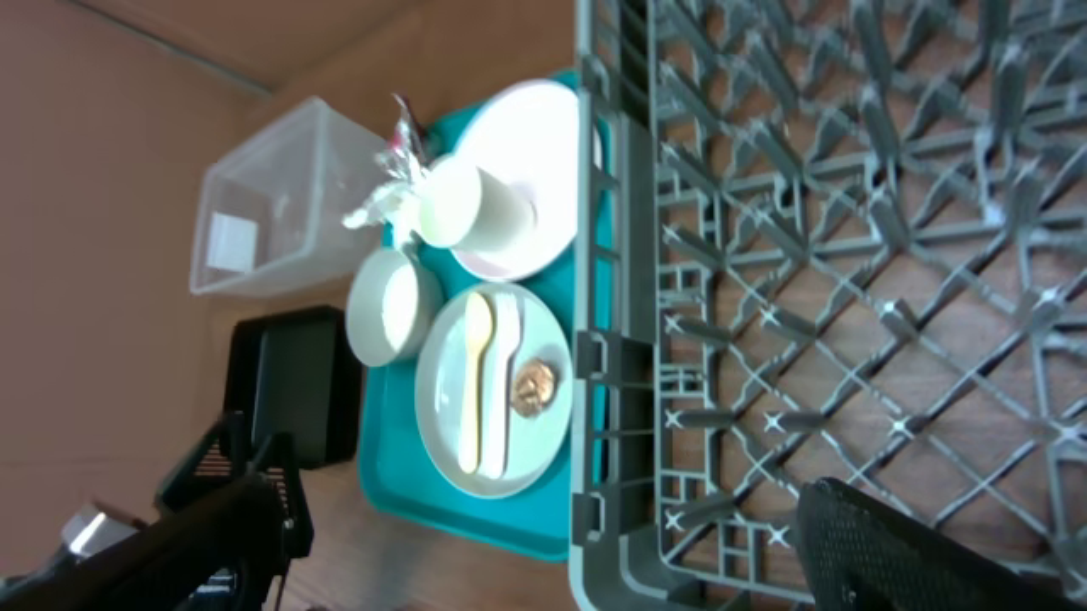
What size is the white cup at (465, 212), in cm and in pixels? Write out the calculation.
Actual size ~ 9.4 cm
Edge pixels: (422, 185), (515, 244)
Apparent size = sqrt((515 - 422)**2 + (244 - 185)**2) = 110 px
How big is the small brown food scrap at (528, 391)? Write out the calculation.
Actual size ~ 4.6 cm
Edge pixels: (513, 407), (551, 369)
Apparent size = sqrt((551 - 513)**2 + (407 - 369)**2) = 54 px
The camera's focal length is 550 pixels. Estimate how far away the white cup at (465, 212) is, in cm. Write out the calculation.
Distance from the camera = focal length * actual size / apparent size = 550 * 9.4 / 110 = 47.0 cm
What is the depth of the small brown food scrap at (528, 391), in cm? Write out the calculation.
Distance from the camera = focal length * actual size / apparent size = 550 * 4.6 / 54 = 46.9 cm
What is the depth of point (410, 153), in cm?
57.5
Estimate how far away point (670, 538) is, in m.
0.368
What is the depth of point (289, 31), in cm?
80.5
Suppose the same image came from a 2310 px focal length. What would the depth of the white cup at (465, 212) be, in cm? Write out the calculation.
Distance from the camera = focal length * actual size / apparent size = 2310 * 9.4 / 110 = 197.4 cm
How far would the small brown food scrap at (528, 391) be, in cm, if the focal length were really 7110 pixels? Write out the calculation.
Distance from the camera = focal length * actual size / apparent size = 7110 * 4.6 / 54 = 605.7 cm
